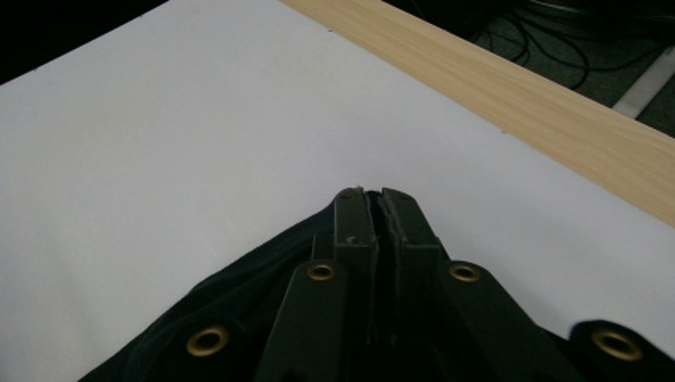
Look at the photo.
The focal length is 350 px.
the bare white sheet at <199, 144>-pixel <89, 362> closer to camera - Pixel <89, 362>
estimated depth of pixel <70, 85> - 0.356 m
pixel <97, 206> camera range - 0.265 m
depth of pixel <99, 64> - 0.369 m
depth of pixel <42, 190> - 0.281 m
range to pixel <483, 201> - 0.232 m
camera-to-pixel <242, 64> distance - 0.339 m
range the bare white sheet at <199, 144> to pixel <42, 190> - 0.133 m
